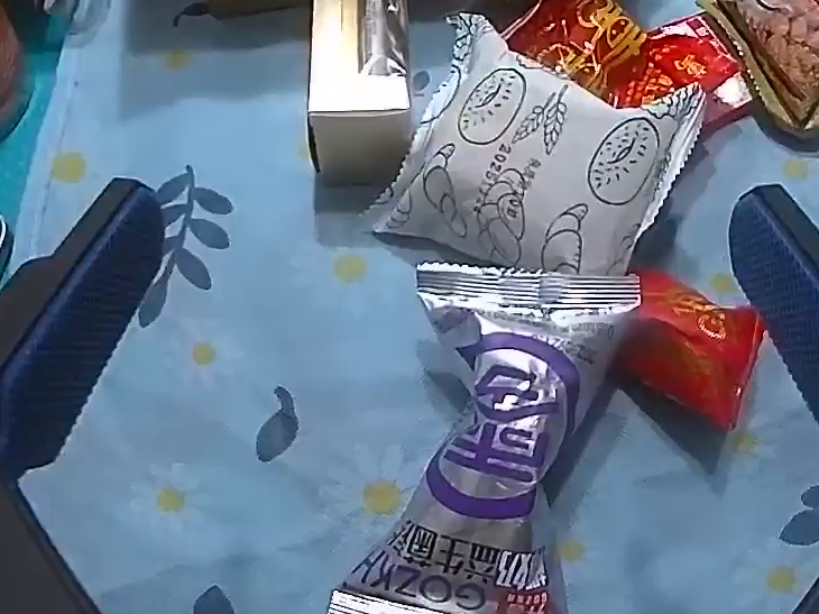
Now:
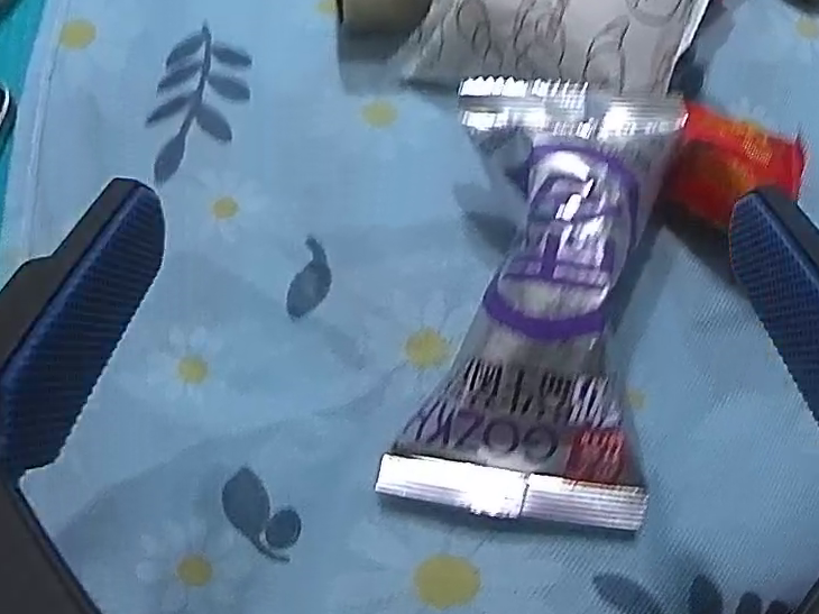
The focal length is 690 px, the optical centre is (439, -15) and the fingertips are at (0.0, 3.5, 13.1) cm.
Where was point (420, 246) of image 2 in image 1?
[382, 401]
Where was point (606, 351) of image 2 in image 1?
[533, 529]
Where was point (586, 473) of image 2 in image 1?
out of view
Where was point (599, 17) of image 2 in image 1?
[560, 199]
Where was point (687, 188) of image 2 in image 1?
[640, 363]
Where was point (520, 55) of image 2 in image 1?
[483, 228]
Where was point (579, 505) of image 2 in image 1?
out of view
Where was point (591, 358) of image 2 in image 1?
[518, 535]
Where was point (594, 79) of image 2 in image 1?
[550, 260]
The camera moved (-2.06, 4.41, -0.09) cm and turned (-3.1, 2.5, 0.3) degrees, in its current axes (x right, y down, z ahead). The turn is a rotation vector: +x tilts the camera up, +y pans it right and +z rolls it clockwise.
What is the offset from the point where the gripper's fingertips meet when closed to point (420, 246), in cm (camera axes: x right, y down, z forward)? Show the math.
Match in image 1: (382, 401)
Lens distortion: too large to triangulate
Estimated depth ≈ 20.0 cm
Right of the camera ≈ -0.6 cm
Down from the camera ≈ 8.0 cm
From the fingertips = (right, down, depth) − fingertips = (-0.6, 8.0, 20.0) − (0.0, 3.5, 13.1) = (-0.6, 4.5, 6.9) cm
Between the fingers? no
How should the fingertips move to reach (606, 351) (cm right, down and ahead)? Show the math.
Match in image 1: (533, 529)
Lens distortion: too large to triangulate
Estimated depth ≈ 14.3 cm
Right of the camera ≈ 3.9 cm
Down from the camera ≈ 8.6 cm
From the fingertips = (right, down, depth) − fingertips = (3.9, 8.6, 14.3) − (0.0, 3.5, 13.1) = (3.9, 5.1, 1.2) cm
Between the fingers? no
